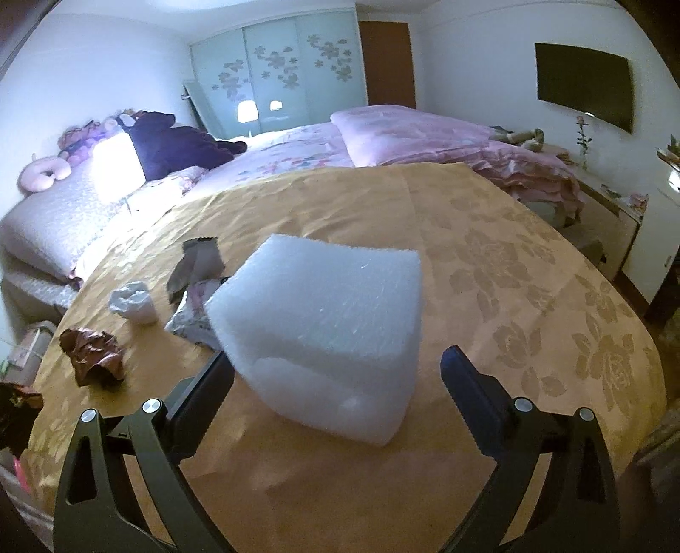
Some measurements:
Q1. Identify whichever of the white foam block located at (x=323, y=328) and pixel (x=373, y=440) lies farther from the camera.
A: pixel (x=373, y=440)
B: the white foam block located at (x=323, y=328)
A1. A: pixel (x=373, y=440)

Q2. What distance is pixel (x=483, y=157) from the camera at?
A: 122.5 centimeters
B: 57.5 centimeters
A2. B: 57.5 centimeters

Q3. How far off is pixel (x=330, y=86) from whoever took this picture?
A: 542.4 centimeters
B: 2144.1 centimeters
C: 272.8 centimeters
D: 1078.5 centimeters
A3. C: 272.8 centimeters

Q4. Depth of pixel (x=362, y=454) from the viewer?
A: 37.4 centimeters
B: 73.3 centimeters
C: 19.1 centimeters
D: 9.8 centimeters
A4. D: 9.8 centimeters

Q5. Which object lies further away from the lens, pixel (x=365, y=471) or pixel (x=147, y=181)?
A: pixel (x=147, y=181)
B: pixel (x=365, y=471)
A5. A: pixel (x=147, y=181)

Q6. depth of pixel (x=377, y=180)
A: 69.6 centimeters
B: 33.1 centimeters
A6. B: 33.1 centimeters

Q7. how far is it pixel (x=373, y=440) to the white foam block located at (x=323, y=328)
A: 3.1 centimeters
B: 10.5 centimeters
C: 7.0 centimeters
D: 4.7 centimeters
A7. C: 7.0 centimeters

